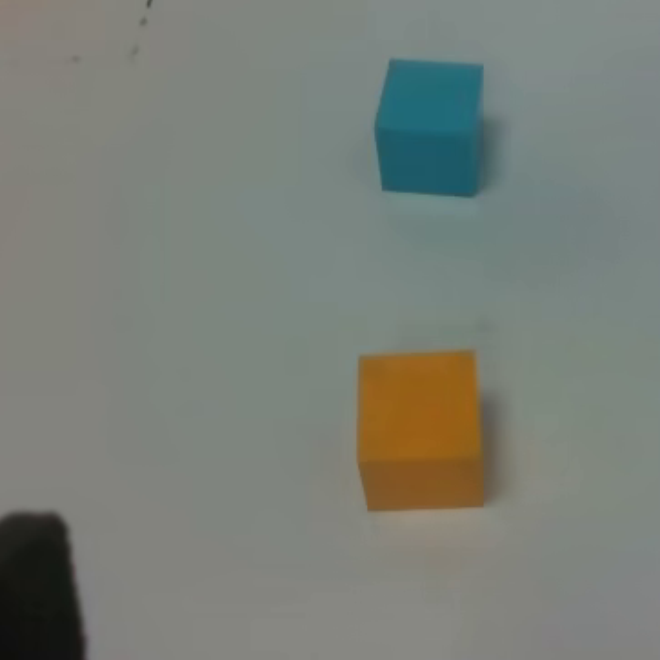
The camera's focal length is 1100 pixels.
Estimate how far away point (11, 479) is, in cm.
38.8
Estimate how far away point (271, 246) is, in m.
0.456
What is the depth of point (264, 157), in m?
0.488
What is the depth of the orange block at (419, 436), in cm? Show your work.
Actual span ≈ 5.2 cm
Opposite edges: (416, 355), (423, 508)
Span in the image = √((423 - 416)² + (508 - 355)²) = 153 px
Depth = focal length · actual span / span in the image = 1100 · 5.2 / 153 = 37.4 cm
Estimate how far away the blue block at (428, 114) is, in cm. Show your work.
Actual span ≈ 5.5 cm
Opposite edges: (427, 193), (429, 62)
Span in the image = √((429 - 427)² + (193 - 62)²) = 131 px
Depth = focal length · actual span / span in the image = 1100 · 5.5 / 131 = 46.2 cm
